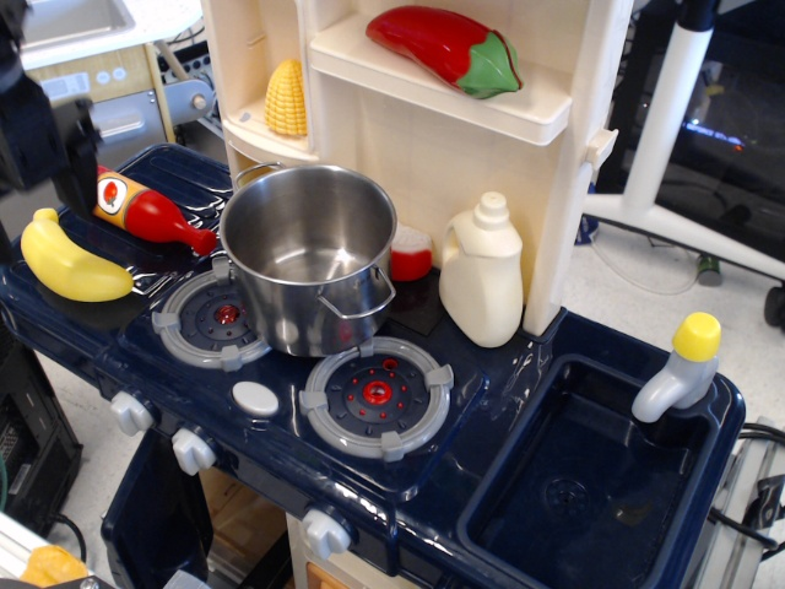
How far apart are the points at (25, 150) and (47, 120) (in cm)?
1.7
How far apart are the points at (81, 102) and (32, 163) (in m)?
0.06
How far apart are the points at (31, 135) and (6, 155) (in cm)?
1.4
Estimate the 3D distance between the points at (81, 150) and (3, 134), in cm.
6.9
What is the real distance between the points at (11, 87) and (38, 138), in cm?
2.4
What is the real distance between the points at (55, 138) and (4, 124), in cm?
2.8
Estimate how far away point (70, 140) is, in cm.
39.8
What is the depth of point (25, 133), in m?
0.34
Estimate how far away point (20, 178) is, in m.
0.35
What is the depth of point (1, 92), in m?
0.33
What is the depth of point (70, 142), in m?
0.40
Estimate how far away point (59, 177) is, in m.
0.43
